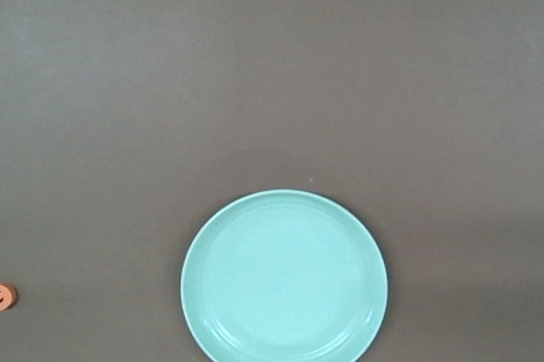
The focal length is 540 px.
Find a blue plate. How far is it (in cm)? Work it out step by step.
Position in the image: (284, 283)
Opposite edges: (181, 288), (386, 288)
Span in pixels = 386 − 181 = 205 px
Real span ≈ 19.8 cm
Depth = focal length × real span ÷ span in pixels = 540 × 19.8 ÷ 205 = 52.2 cm
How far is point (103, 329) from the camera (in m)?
0.55
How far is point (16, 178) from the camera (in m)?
0.52
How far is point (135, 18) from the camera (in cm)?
50.5
